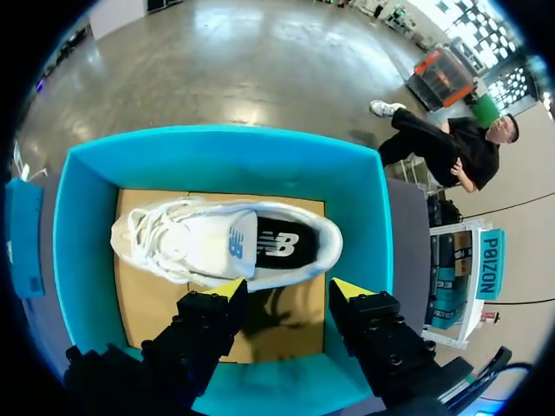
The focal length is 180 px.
Query: In this picture, how far from the camera is pixel column 249, row 87? Roughly is fine.
Result: 47 inches.
Query: In this picture, how far from the camera is the white shoe at column 226, row 243? Roughly is fine.
Result: 6 inches.
Query: In this picture, how far from the camera is pixel column 264, row 319? Roughly is fine.
Result: 9 inches.
Query: In this picture, how far from the camera is pixel column 341, row 241? Roughly is fine.
Result: 6 inches.
